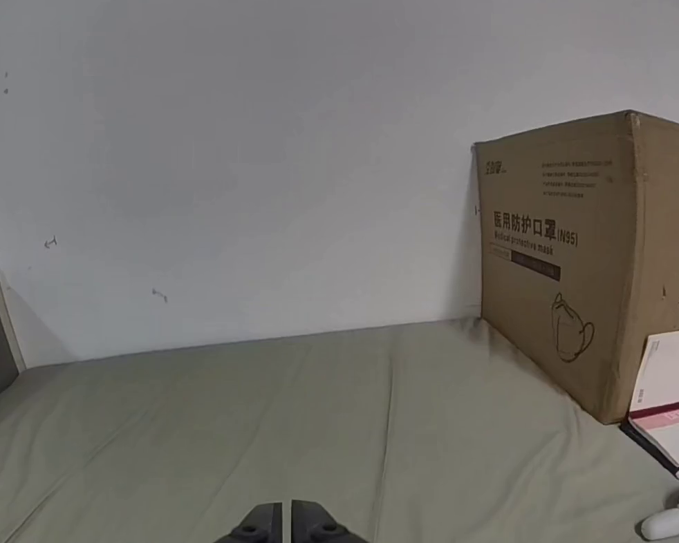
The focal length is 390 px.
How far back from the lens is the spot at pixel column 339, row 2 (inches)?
Around 37 inches.
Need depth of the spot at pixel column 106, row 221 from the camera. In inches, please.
Around 39 inches.
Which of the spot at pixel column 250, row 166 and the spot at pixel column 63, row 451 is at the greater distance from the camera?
The spot at pixel column 250, row 166.
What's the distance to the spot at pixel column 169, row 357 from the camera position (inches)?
Around 39 inches.
